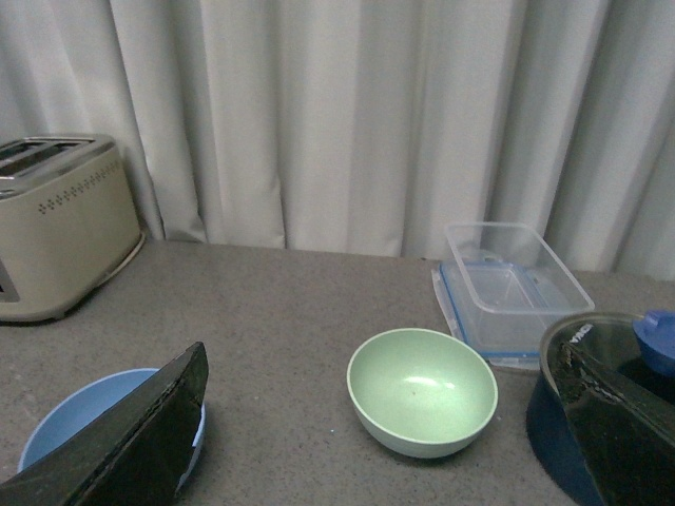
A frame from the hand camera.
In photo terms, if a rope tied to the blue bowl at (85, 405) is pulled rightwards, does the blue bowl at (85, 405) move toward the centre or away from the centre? toward the centre
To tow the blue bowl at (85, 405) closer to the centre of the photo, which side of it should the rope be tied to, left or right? right
